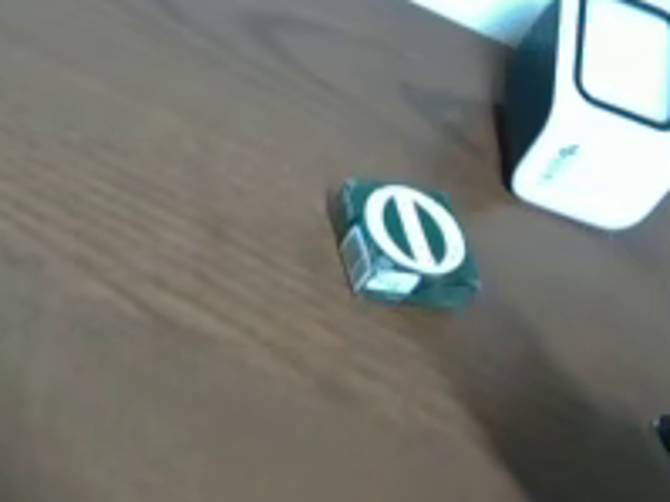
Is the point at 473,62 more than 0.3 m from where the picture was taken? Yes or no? yes
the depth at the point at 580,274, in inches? ~26.2 in
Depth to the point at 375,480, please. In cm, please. ~50.0 cm
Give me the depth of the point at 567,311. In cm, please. ~63.8 cm
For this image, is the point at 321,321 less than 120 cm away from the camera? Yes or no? yes
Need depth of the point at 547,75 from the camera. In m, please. ~0.671 m
